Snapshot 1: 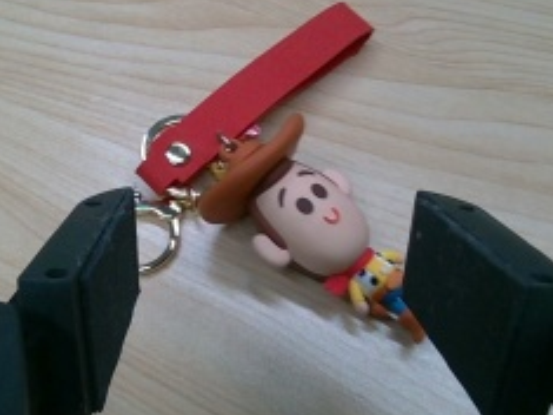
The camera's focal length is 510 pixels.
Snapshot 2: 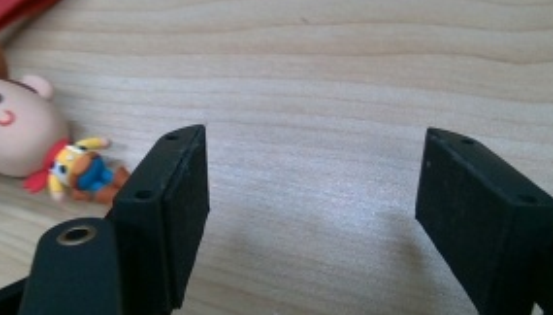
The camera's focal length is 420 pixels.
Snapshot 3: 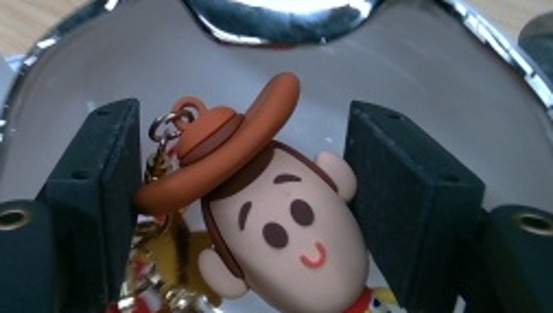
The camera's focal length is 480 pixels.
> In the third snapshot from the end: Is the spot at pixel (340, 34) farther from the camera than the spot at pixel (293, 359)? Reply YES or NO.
YES
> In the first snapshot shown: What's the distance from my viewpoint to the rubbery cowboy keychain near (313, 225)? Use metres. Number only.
0.137
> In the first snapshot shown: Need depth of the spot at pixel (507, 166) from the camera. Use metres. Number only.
0.178
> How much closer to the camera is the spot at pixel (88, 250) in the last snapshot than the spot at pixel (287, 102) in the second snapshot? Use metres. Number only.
0.068
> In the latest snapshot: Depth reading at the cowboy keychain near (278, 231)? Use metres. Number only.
0.078
